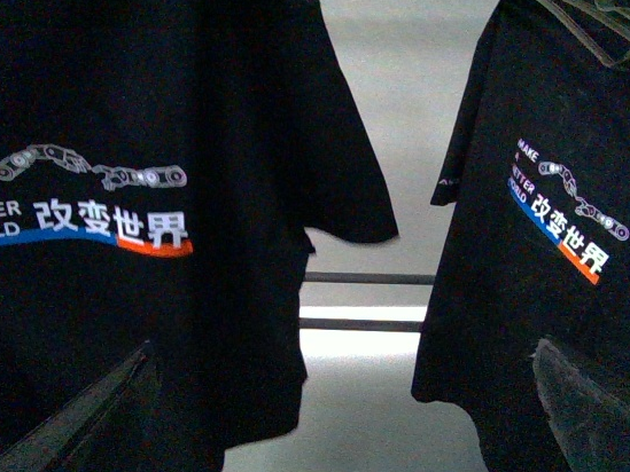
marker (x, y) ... can't see any marker
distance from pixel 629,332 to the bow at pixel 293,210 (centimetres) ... not in frame
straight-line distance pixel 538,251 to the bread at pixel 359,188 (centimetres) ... not in view
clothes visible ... yes
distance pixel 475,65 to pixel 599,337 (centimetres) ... 39.2
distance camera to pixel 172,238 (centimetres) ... 33.9
